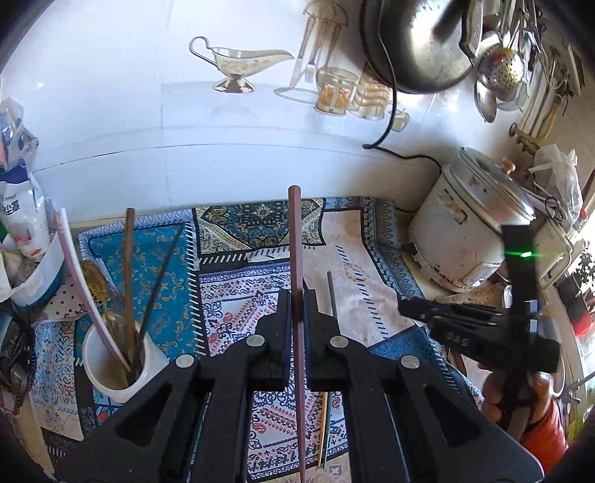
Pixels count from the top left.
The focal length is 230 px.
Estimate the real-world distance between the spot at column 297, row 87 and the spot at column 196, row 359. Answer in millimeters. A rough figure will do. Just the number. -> 321
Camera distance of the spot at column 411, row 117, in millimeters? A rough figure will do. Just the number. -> 341
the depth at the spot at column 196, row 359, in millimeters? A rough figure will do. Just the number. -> 66
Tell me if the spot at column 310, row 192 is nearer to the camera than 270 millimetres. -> No.
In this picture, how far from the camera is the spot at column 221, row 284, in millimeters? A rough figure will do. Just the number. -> 341
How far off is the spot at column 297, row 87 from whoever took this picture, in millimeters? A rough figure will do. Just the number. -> 265
